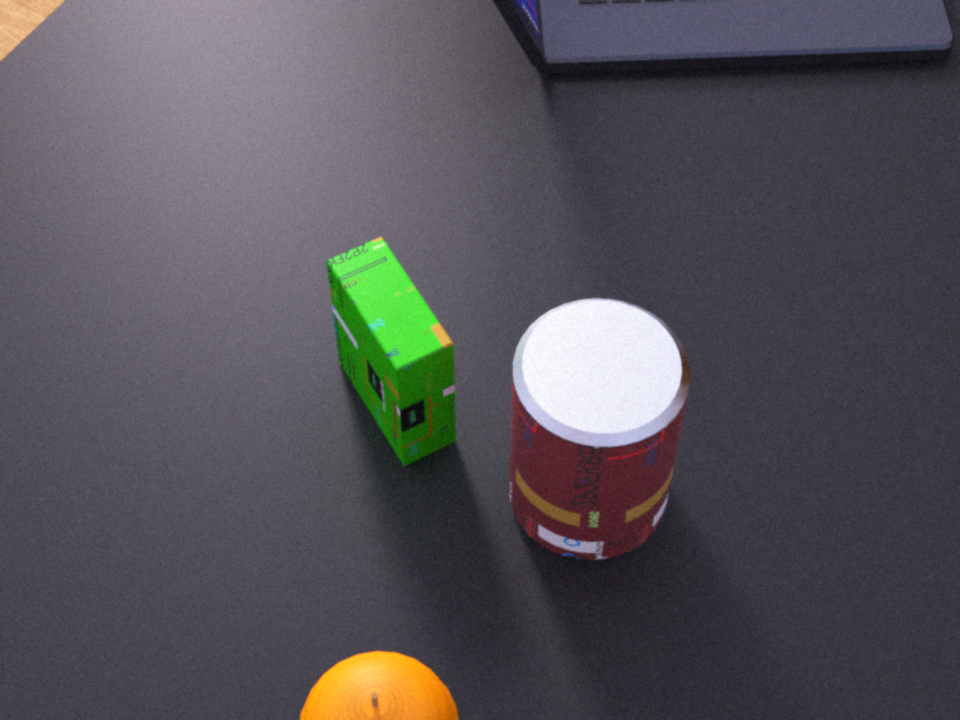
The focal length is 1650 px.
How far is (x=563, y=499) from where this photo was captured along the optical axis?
70.9cm

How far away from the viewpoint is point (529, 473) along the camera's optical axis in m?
0.71

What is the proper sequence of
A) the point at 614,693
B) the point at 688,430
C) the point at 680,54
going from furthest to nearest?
1. the point at 680,54
2. the point at 688,430
3. the point at 614,693

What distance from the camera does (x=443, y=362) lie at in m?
0.73

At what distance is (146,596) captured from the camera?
2.447 feet

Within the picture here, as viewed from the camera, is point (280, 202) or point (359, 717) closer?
point (359, 717)

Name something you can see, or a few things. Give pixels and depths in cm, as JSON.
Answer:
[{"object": "box", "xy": [393, 350], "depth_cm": 71.9}]

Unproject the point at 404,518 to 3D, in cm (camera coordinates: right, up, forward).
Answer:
(-3.5, -7.4, 76.8)

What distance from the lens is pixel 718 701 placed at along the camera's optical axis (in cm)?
71.8

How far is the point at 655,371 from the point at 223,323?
25.1 cm

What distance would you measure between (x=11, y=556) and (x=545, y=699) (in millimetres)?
254

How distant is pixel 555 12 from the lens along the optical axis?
0.93 meters

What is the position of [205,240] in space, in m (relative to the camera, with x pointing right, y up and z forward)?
(-0.143, 0.062, 0.859)

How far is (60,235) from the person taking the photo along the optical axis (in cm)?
86.0

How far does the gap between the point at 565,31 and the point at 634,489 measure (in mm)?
328

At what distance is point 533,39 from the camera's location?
2.954 ft

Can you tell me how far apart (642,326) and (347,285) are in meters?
0.14

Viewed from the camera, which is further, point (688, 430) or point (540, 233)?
point (540, 233)
